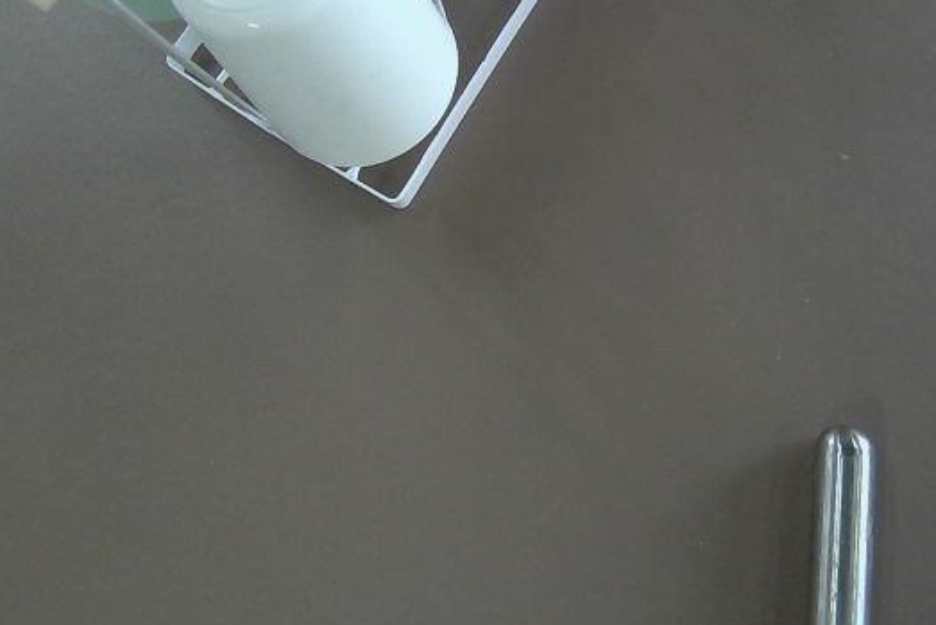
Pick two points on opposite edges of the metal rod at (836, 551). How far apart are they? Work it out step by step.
True size ≈ 2.2 cm
Edge pixels: (814, 550), (869, 553)
Size in pixels = √((869 − 814)² + (553 − 550)²) = 55 px
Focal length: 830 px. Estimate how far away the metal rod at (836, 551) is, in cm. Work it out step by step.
Depth = focal length × true size ÷ size in pixels = 830 × 2.2 ÷ 55 = 33.2 cm
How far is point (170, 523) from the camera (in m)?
0.366
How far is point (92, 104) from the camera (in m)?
0.399
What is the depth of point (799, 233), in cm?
37.4
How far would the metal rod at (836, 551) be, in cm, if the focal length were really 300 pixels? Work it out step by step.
Depth = focal length × true size ÷ size in pixels = 300 × 2.2 ÷ 55 = 12.0 cm
